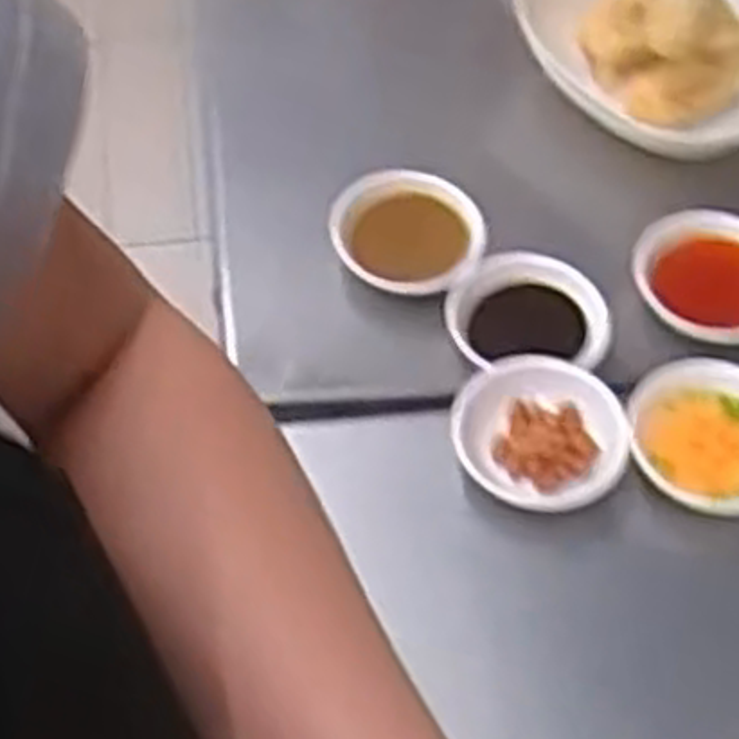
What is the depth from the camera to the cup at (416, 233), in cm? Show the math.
Edges: (327, 228), (486, 228)
Real span parallel to the image plane: about 7.9 cm
Apparent span = 486 - 327 = 159 px
Focal length: about 1300 px
Distance from the camera = focal length * real span / apparent span = 1300 * 7.9 / 159 = 64.6 cm
